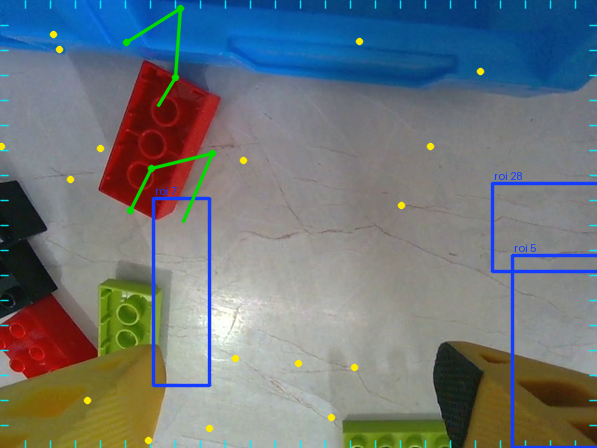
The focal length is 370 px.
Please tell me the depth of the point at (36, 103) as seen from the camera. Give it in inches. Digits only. 7.4
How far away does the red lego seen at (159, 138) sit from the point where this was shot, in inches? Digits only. 6.6
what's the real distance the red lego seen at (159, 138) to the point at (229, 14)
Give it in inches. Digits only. 2.8
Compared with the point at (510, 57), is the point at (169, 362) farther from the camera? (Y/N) Y.
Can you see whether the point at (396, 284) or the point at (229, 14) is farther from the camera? point at (396, 284)
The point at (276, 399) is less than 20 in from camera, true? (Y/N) Y.
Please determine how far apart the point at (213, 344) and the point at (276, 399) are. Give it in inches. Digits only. 2.0
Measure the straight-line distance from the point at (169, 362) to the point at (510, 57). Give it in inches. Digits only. 8.8
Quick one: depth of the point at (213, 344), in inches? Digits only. 8.4
